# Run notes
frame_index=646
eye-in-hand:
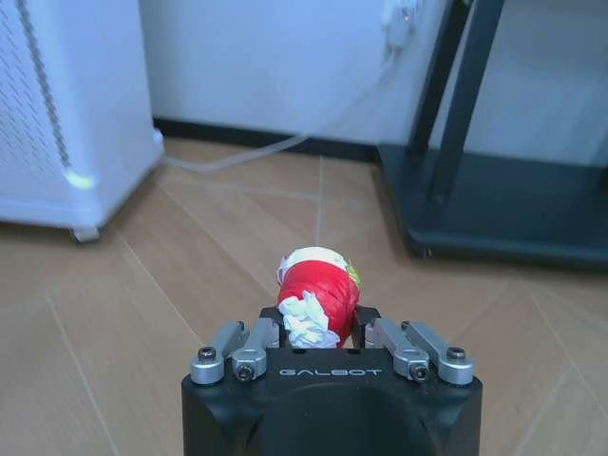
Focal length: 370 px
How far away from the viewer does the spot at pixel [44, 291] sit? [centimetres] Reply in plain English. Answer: I'd say 55.7 cm.
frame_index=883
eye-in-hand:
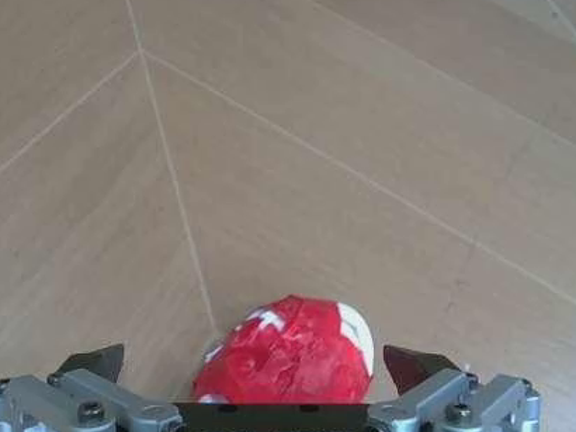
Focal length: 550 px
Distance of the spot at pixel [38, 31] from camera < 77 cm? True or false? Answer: true
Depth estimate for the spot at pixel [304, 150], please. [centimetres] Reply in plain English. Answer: I'd say 35.5 cm.
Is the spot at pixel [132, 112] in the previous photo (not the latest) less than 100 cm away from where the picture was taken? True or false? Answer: true
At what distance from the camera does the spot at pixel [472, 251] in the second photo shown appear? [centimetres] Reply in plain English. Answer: Its depth is about 35.0 cm.
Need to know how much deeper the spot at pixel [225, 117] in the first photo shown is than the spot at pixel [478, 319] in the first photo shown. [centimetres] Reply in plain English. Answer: 41.5 cm farther.
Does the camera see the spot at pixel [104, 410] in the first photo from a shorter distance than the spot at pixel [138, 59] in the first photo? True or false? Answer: true
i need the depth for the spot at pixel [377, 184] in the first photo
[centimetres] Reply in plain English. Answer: 94.4 cm.
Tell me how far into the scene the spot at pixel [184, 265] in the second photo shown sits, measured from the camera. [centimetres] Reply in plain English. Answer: 28.2 cm.
